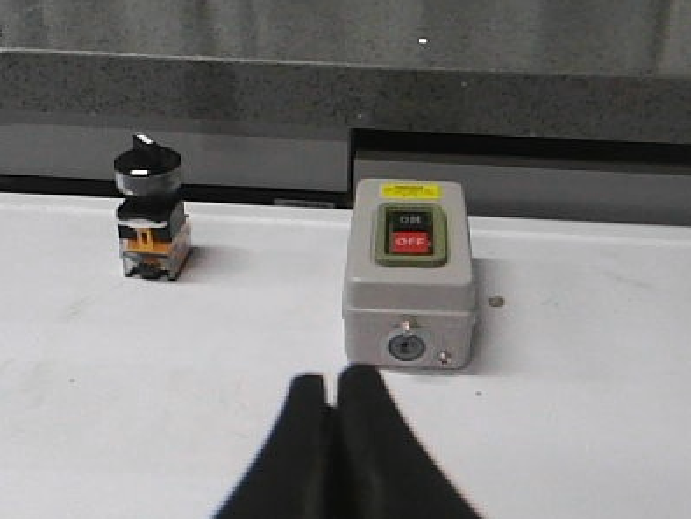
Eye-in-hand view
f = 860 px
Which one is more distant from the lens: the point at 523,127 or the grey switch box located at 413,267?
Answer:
It would be the point at 523,127.
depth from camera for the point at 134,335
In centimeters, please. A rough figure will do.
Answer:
Maybe 43 cm.
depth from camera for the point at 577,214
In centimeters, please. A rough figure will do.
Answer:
It's roughly 53 cm from the lens.
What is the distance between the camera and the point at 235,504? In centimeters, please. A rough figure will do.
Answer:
8 cm.
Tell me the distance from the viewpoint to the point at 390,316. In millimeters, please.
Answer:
It's 387 mm away.
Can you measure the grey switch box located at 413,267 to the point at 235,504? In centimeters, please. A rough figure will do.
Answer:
approx 31 cm
